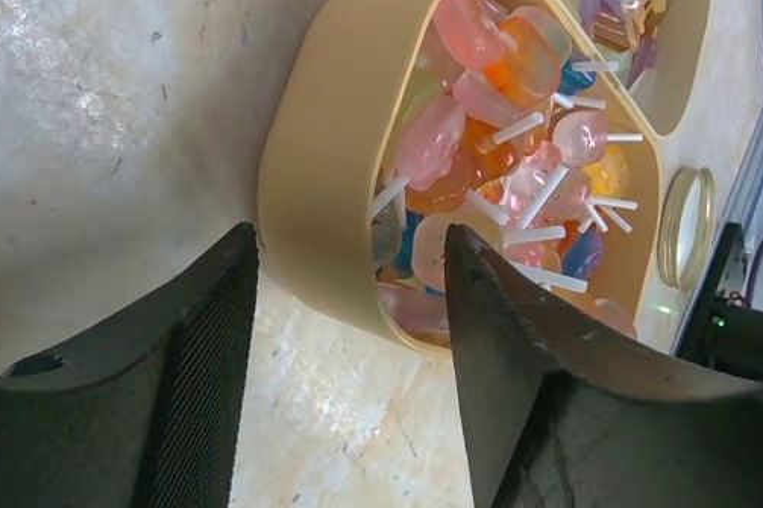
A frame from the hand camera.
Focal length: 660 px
- How far ahead of the fingertips is the tan tray at (352,68), measured along the gripper's pointing direction? No need to be exact. Say it as you would aloud.
- three centimetres
